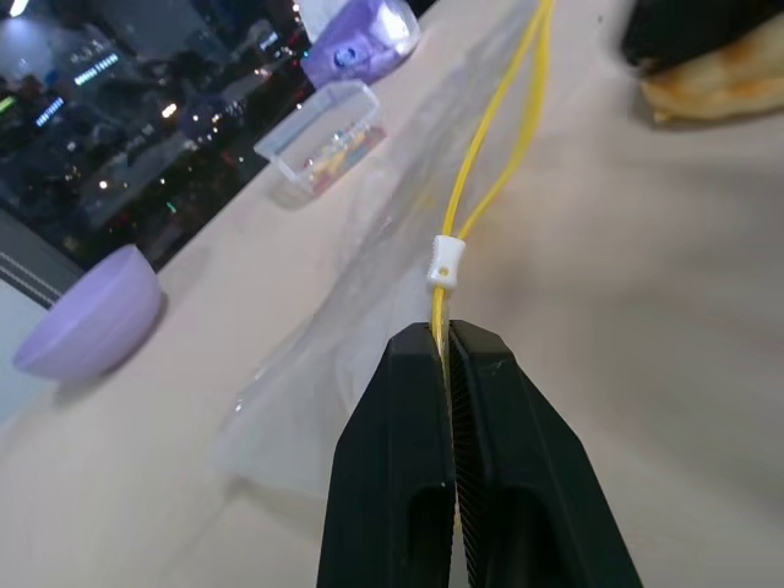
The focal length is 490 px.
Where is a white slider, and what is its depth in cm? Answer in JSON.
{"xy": [446, 260], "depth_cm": 9.8}
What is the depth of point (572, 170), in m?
0.223
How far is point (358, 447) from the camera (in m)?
0.065
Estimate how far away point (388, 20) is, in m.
0.538
